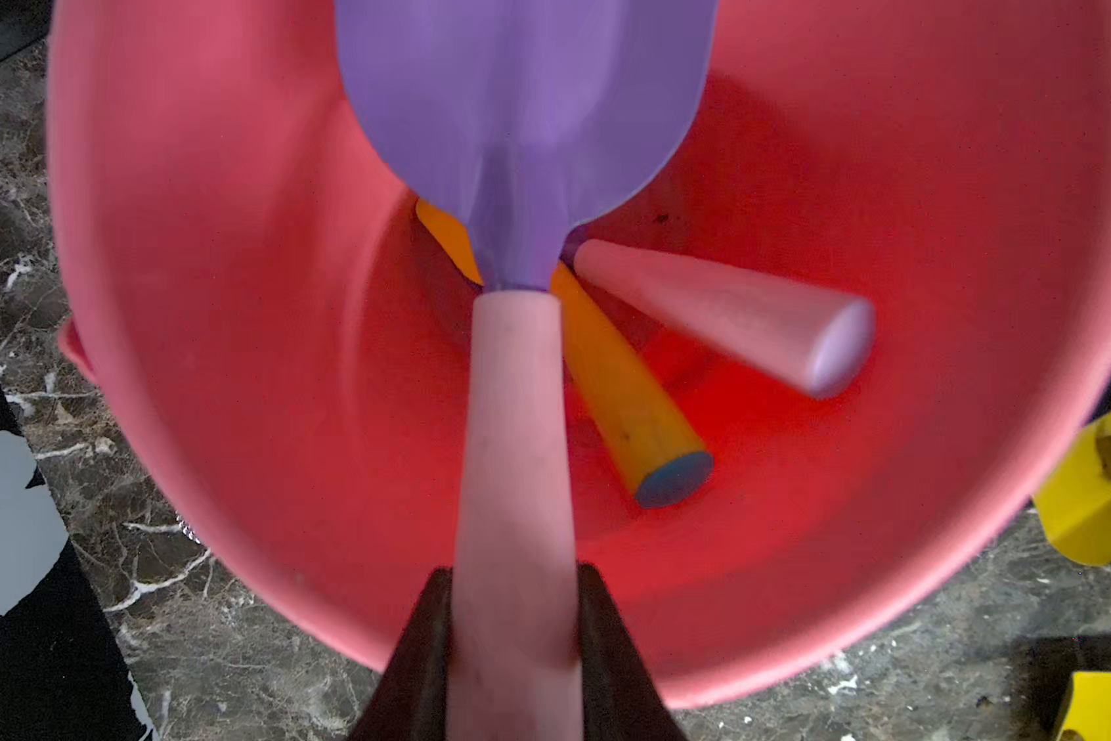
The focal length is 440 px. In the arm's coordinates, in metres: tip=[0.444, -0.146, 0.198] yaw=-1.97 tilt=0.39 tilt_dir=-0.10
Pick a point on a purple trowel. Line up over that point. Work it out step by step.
Purple trowel: pixel (525, 66)
Spot straight below the gripper: (504, 585)
Gap right in the picture ≈ 0.004 m
Gap up in the picture ≈ 0.104 m
Picture right, in the arm's axes = (cos(yaw), sin(yaw)) = (cos(-1.97), sin(-1.97)) = (-0.389, -0.921)
Picture up, in the arm's axes = (-sin(yaw), cos(yaw)) = (0.921, -0.389)
Move = gap right × picture right + gap up × picture up = 0.004 × (-0.389, -0.921) + 0.104 × (0.921, -0.389) = (0.094, -0.044) m
Target = tip + move = (0.444, -0.146) + (0.094, -0.044) = (0.538, -0.190) m
Length of the move = √(0.094² + (-0.044)²) = 0.104 m
Lined up before the move (within 0.02 m)? 0.104 ≥ 0.02, so no
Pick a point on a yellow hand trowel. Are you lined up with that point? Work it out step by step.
Yellow hand trowel: pixel (661, 457)
Spot straight below the gripper: (504, 585)
Gap right in the picture ≈ 0.038 m
Gap up in the picture ≈ 0.017 m
Picture right, in the arm's axes = (cos(yaw), sin(yaw)) = (cos(-1.97), sin(-1.97)) = (-0.389, -0.921)
Picture up, in the arm's axes = (-sin(yaw), cos(yaw)) = (0.921, -0.389)
Move = gap right × picture right + gap up × picture up = 0.038 × (-0.389, -0.921) + 0.017 × (0.921, -0.389) = (0.001, -0.042) m
Target = tip + move = (0.444, -0.146) + (0.001, -0.042) = (0.445, -0.188) m
Length of the move = √(0.001² + (-0.042)²) = 0.042 m
Lined up (within 0.02 m)? 0.042 ≥ 0.02, so no
